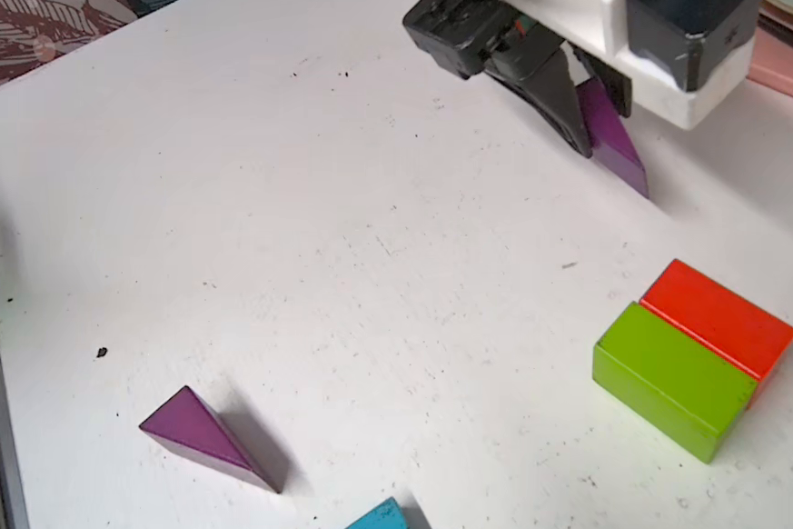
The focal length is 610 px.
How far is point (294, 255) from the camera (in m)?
0.356
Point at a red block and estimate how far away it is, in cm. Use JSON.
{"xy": [691, 301], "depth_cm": 26.8}
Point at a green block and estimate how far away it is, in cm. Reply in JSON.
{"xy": [679, 384], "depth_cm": 24.9}
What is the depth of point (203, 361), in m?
0.326
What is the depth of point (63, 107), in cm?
47.1
